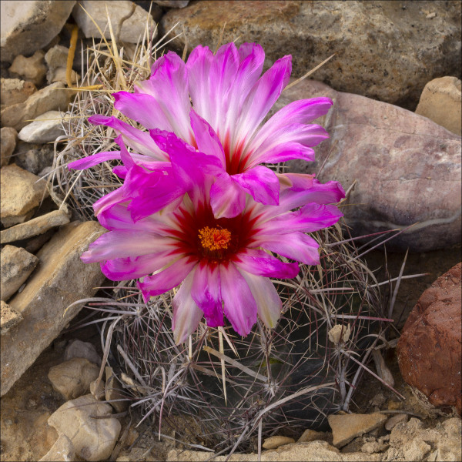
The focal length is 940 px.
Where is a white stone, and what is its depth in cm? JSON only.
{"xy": [43, 128], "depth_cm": 37.3}
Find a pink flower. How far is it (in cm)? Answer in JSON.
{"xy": [209, 241], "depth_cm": 26.7}
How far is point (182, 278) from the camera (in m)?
0.26
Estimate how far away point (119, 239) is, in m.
0.26
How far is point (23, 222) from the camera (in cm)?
35.8
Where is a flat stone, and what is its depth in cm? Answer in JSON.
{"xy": [387, 169], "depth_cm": 35.4}
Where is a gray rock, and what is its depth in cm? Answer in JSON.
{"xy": [353, 426], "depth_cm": 31.7}
